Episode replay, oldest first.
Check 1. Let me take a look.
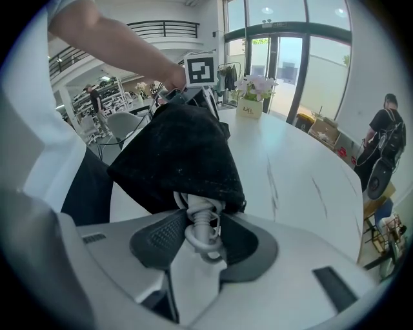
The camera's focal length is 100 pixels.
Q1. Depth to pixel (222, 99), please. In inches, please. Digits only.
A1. 132.0

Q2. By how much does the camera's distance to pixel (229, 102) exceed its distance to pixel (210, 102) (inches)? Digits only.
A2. 121.1

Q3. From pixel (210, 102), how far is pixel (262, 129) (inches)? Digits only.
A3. 8.6

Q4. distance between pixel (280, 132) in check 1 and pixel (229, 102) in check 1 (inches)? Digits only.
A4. 147.6

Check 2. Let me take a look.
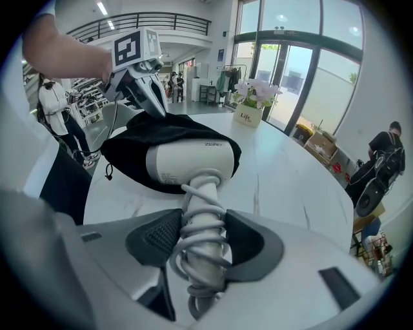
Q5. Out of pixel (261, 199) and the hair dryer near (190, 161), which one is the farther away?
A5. pixel (261, 199)

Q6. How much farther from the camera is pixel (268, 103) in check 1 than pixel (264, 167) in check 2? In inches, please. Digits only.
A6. 76.2

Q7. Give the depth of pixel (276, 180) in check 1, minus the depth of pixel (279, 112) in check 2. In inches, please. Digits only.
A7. -72.9

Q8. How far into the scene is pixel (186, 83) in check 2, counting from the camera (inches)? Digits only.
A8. 147.8

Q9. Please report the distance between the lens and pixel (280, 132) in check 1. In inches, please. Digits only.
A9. 12.1

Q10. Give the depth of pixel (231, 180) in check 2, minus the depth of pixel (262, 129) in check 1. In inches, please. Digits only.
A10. -5.4

